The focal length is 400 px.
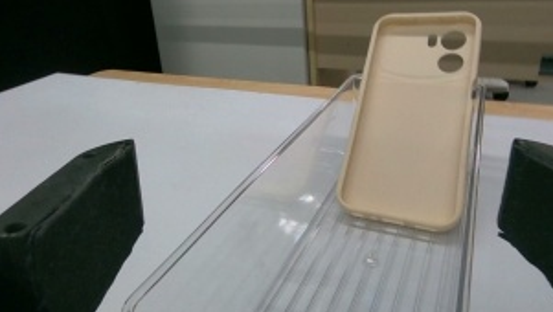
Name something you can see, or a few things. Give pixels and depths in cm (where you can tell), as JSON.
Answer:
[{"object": "beige phone case", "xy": [412, 120], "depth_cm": 27.9}, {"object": "clear plastic tray", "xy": [302, 276]}]

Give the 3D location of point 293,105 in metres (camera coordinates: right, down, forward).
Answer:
(0.020, -0.059, 0.465)

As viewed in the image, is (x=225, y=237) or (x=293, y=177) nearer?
(x=225, y=237)

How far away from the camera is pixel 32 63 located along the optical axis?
1420 mm

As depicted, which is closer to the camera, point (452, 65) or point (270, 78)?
point (452, 65)

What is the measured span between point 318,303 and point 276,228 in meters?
0.070

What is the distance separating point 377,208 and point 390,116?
0.226 feet

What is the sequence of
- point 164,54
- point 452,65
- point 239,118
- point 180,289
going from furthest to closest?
1. point 164,54
2. point 239,118
3. point 452,65
4. point 180,289

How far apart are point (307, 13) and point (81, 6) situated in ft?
2.739

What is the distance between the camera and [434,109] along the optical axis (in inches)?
10.92

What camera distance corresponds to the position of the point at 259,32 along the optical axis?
63.07 inches

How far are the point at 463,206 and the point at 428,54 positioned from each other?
12.2 cm

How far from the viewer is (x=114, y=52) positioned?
1.556 metres

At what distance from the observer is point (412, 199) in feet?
0.845

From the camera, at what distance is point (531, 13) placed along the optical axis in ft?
3.854

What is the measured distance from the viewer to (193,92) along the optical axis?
53.7cm

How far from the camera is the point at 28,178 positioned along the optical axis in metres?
0.360

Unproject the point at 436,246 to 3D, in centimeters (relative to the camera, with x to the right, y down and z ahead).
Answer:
(9.5, 5.4, 23.7)
